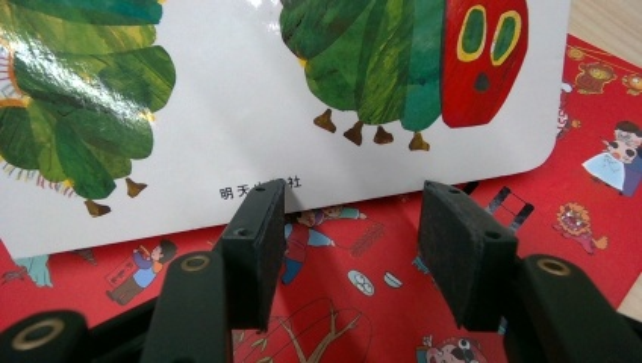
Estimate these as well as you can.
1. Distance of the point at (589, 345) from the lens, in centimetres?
Approx. 4.4cm
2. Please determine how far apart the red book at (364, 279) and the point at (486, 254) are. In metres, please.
Approx. 0.048m
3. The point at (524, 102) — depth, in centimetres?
Approx. 9.1cm
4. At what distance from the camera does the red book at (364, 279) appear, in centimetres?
Approx. 10.5cm
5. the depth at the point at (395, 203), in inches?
Approx. 4.5in
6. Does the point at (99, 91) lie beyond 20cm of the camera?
No
